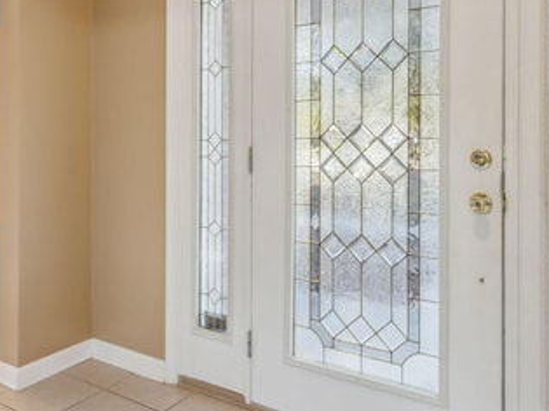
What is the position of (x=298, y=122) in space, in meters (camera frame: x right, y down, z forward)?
(0.09, -0.35, 2.14)

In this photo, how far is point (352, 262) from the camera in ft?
6.92

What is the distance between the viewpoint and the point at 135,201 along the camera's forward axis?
260cm

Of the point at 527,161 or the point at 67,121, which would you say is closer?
the point at 527,161

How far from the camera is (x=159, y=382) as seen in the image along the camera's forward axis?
259cm

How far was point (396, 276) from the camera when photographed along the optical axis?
6.66ft

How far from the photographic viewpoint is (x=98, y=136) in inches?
105

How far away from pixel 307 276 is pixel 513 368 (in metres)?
0.76

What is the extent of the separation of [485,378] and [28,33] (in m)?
2.38

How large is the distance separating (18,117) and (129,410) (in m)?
1.45

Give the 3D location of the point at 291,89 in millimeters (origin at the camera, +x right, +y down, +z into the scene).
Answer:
(65, -488, 2131)

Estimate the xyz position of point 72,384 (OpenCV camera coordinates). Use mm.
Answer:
(-1005, 875, 2516)

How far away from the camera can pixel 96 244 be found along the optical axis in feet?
9.04

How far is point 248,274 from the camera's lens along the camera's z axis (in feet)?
7.62

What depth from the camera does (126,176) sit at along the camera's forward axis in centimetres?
262

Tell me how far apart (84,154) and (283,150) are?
1176 mm

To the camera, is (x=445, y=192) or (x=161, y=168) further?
(x=161, y=168)

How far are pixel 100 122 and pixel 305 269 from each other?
1361 millimetres

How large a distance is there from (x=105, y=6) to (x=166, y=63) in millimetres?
559

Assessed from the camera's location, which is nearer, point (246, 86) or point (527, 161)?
point (527, 161)

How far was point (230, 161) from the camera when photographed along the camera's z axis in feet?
7.59
